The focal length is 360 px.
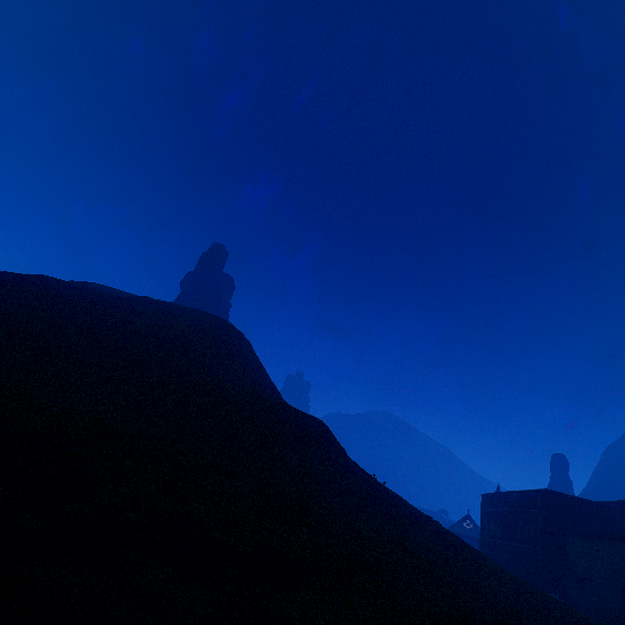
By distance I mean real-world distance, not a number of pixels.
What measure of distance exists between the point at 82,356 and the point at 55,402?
7.69 meters

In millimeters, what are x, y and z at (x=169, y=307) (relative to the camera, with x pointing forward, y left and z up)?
(46593, 18082, 398)

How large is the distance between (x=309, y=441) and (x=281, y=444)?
15.4 feet

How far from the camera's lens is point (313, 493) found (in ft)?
73.2

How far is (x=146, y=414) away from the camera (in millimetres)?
20540

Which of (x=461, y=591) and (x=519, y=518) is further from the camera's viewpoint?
(x=519, y=518)

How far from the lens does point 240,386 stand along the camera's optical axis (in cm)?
3443

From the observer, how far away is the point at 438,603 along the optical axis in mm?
17334

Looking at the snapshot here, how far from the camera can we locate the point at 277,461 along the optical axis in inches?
878

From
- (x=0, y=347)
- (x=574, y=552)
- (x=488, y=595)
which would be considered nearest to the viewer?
(x=0, y=347)

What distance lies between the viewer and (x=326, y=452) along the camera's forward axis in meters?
30.0

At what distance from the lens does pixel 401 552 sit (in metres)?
21.5

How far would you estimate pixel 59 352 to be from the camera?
23349 mm

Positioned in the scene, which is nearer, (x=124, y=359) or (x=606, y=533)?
(x=124, y=359)

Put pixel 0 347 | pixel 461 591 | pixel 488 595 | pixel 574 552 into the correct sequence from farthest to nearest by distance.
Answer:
pixel 574 552 → pixel 488 595 → pixel 461 591 → pixel 0 347

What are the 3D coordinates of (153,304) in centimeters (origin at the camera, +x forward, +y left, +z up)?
(4445, 1913, 79)

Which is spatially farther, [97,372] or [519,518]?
[519,518]

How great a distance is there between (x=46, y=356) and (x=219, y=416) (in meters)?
10.7

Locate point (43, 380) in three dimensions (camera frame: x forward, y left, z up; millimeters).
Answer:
(18992, 13744, -3568)

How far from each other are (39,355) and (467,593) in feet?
98.6

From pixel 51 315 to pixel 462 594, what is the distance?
3404cm

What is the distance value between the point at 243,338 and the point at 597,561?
44.7 meters

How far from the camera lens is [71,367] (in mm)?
22627
